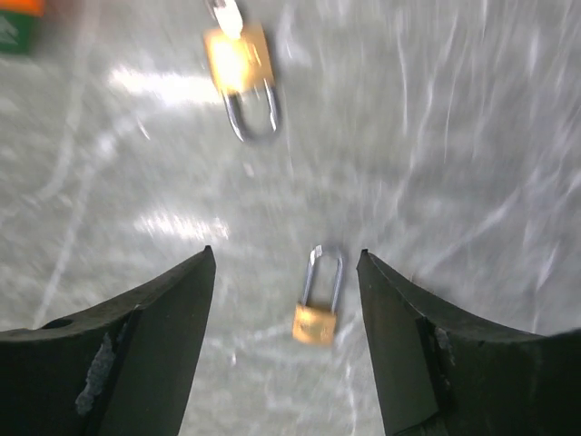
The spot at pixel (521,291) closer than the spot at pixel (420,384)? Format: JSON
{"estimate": false}

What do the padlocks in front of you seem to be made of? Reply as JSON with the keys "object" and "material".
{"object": "padlocks", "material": "metal"}

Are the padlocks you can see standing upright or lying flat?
Both padlocks are lying flat on the surface.

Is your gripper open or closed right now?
It is open.

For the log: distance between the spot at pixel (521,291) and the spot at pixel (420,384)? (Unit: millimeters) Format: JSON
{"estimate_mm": 211}

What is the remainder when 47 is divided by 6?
The remainder is 5.

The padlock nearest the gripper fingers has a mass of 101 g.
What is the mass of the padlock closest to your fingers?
The padlock closest to my fingers has a mass of 101 g.

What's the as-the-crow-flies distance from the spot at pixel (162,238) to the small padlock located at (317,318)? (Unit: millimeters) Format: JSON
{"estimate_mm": 126}

